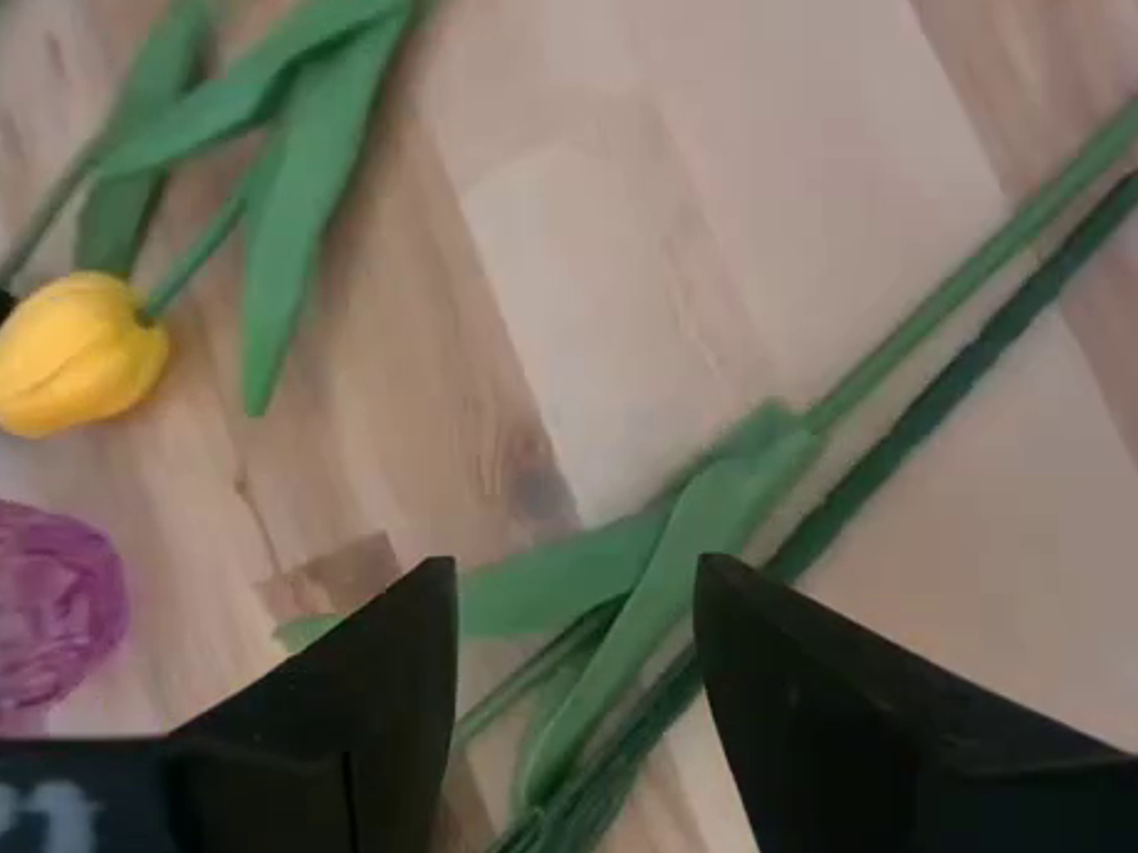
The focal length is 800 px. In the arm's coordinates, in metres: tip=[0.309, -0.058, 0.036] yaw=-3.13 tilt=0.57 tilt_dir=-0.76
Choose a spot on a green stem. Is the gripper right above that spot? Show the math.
Green stem: at (1057, 189)
Where the gripper would land: (655, 565)
Gap right in the picture ≈ 0.064 m
Gap up in the picture ≈ 0.061 m
Picture right, in the arm's axes = (cos(yaw), sin(yaw)) = (cos(-3.13), sin(-3.13)) = (-1.000, -0.012)
Picture up, in the arm's axes = (-sin(yaw), cos(yaw)) = (0.012, -1.000)
Move = gap right × picture right + gap up × picture up = 0.064 × (-1.000, -0.012) + 0.061 × (0.012, -1.000) = (-0.063, -0.062) m
Target = tip + move = (0.309, -0.058) + (-0.063, -0.062) = (0.246, -0.120) m
Distance to move = √((-0.063)² + (-0.062)²) = 0.088 m
Lined up (within 0.02 m)? 0.088 ≥ 0.02, so no
